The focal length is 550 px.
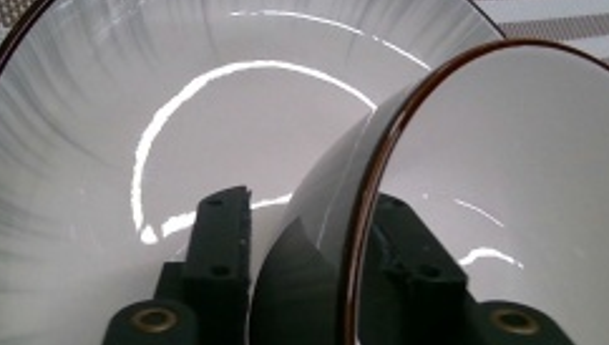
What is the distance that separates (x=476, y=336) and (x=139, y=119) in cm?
9.2

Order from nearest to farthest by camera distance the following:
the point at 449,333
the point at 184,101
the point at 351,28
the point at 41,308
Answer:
the point at 449,333, the point at 41,308, the point at 184,101, the point at 351,28

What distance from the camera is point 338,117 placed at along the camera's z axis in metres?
0.166

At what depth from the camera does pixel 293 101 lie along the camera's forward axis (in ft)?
0.518

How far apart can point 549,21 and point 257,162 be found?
177 millimetres

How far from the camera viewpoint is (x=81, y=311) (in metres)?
0.110

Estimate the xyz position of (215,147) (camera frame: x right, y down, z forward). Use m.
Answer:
(-0.024, -0.006, 0.141)

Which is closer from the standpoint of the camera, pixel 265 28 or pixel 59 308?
pixel 59 308

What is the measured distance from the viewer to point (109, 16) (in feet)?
0.388

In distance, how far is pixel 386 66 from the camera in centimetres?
17.6

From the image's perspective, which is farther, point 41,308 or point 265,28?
point 265,28

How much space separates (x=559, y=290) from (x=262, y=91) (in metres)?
0.108

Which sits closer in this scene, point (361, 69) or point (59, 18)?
point (59, 18)

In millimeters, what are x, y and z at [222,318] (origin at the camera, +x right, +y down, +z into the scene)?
(-12, 21, 78)

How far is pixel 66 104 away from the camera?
0.113 metres

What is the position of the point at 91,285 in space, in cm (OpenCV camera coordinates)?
(-4.6, 2.5, 11.3)

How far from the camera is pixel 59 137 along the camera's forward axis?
11.2 cm

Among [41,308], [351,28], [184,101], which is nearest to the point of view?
[41,308]

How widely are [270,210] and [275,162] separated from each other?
0.045 ft

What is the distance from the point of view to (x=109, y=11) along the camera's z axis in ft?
0.387

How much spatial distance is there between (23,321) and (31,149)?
0.110 ft

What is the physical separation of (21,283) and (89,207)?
2.3 cm

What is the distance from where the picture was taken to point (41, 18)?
100mm
